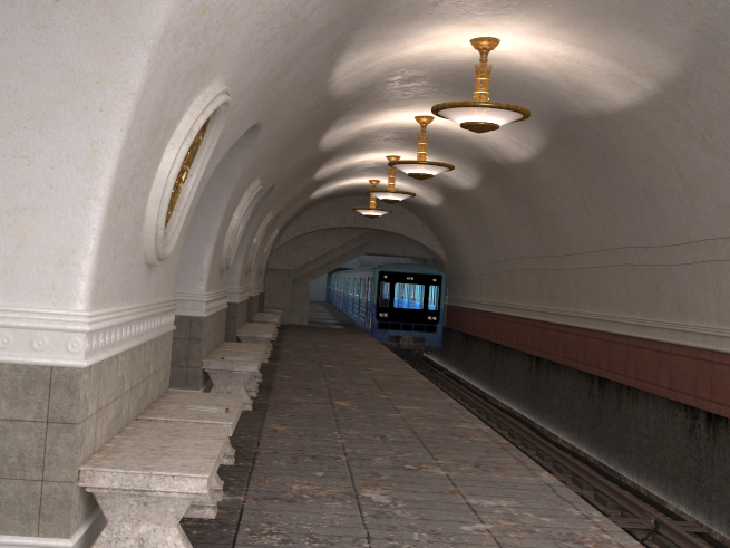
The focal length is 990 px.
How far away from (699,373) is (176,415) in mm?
7063

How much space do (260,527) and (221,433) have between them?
58 centimetres

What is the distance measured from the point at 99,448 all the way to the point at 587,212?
10722mm

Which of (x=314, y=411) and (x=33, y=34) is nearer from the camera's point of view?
(x=33, y=34)

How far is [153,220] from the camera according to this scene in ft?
18.8

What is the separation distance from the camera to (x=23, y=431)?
14.8 ft

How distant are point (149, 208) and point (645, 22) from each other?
16.1 ft

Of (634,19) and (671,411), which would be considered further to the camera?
(671,411)

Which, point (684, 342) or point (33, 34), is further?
point (684, 342)

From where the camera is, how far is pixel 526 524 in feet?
20.9

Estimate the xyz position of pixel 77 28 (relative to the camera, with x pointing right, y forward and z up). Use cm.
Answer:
(-124, 416, 105)

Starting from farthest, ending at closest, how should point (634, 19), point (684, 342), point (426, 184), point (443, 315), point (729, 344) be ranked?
point (443, 315) > point (426, 184) > point (684, 342) > point (729, 344) > point (634, 19)

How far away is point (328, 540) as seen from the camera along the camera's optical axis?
5.60m

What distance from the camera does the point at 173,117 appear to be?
5.40 meters

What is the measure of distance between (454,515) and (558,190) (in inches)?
375

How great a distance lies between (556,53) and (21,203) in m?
6.93

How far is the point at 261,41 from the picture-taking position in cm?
640

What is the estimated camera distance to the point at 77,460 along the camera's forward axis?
4.58 m

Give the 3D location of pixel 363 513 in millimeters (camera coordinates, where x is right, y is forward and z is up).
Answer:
(-10, 6303, -1506)

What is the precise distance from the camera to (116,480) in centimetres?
462

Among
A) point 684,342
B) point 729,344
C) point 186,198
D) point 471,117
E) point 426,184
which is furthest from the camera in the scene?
point 426,184

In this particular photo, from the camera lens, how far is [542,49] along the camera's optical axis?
33.3ft

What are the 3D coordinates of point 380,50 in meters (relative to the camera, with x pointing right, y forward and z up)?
(0.16, 9.77, 2.22)
